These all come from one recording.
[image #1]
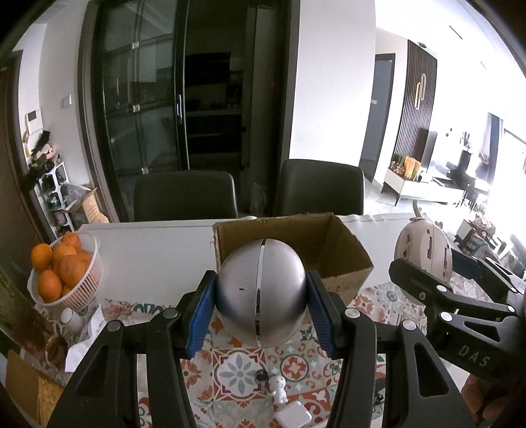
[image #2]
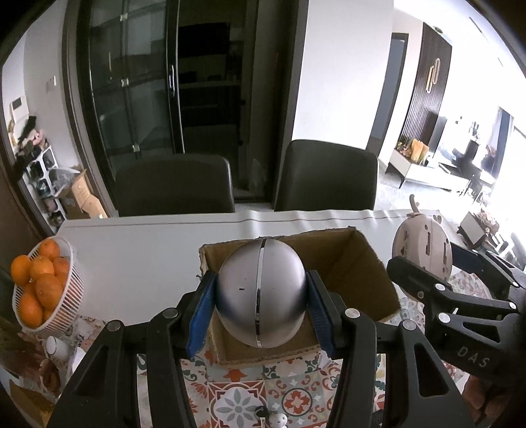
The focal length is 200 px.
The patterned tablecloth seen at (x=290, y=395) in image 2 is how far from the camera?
Approximately 23.2 centimetres

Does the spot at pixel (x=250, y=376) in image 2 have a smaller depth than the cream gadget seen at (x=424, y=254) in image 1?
No

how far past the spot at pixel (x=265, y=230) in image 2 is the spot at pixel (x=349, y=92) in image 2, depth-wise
Approximately 52.0 centimetres

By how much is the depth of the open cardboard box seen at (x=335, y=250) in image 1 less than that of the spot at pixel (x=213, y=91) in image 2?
99.4 centimetres

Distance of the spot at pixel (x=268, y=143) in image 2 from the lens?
Approximately 144.6 centimetres

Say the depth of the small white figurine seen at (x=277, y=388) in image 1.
Approximately 23.1 centimetres

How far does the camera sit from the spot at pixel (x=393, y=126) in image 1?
Approximately 206.8 centimetres

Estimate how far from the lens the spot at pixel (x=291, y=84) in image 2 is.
Approximately 95.6 centimetres

